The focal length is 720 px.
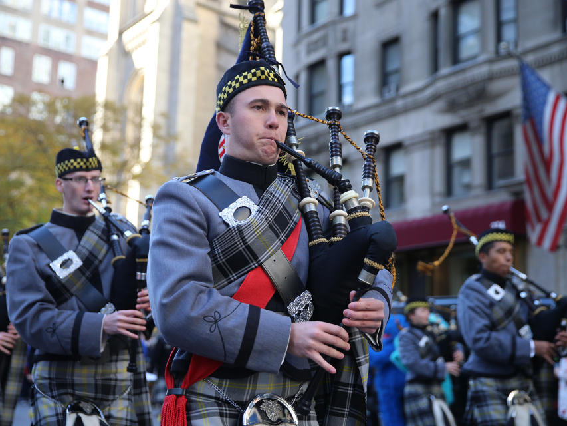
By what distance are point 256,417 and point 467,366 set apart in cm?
412

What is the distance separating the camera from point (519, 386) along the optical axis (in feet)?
19.1

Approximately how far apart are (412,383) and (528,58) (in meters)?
9.46

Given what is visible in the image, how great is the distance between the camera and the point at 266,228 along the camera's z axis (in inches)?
99.1

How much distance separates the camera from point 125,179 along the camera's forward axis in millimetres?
25732

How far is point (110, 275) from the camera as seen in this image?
4.46 m

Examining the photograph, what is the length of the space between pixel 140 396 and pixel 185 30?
33463 millimetres

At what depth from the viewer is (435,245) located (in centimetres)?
1664

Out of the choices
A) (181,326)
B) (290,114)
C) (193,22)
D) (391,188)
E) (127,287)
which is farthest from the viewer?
(193,22)

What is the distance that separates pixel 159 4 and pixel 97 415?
36.6 metres

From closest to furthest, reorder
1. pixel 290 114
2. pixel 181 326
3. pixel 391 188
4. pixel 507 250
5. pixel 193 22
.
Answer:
pixel 181 326, pixel 290 114, pixel 507 250, pixel 391 188, pixel 193 22

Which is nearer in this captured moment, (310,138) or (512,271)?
(512,271)

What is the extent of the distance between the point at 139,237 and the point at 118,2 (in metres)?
39.5

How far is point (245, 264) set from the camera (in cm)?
246

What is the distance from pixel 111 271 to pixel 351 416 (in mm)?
2320

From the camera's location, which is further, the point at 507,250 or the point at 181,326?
the point at 507,250

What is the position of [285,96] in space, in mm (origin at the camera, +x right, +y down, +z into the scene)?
(8, -458, 2828)

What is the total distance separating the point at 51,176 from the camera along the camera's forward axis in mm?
23914

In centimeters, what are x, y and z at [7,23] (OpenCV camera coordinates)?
(-1931, -1324, 5051)

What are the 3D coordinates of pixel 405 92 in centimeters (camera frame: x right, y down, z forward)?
(307, -304, 1813)

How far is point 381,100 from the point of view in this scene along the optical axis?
18.8 m

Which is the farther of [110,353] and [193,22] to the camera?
[193,22]

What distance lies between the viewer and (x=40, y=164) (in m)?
23.5
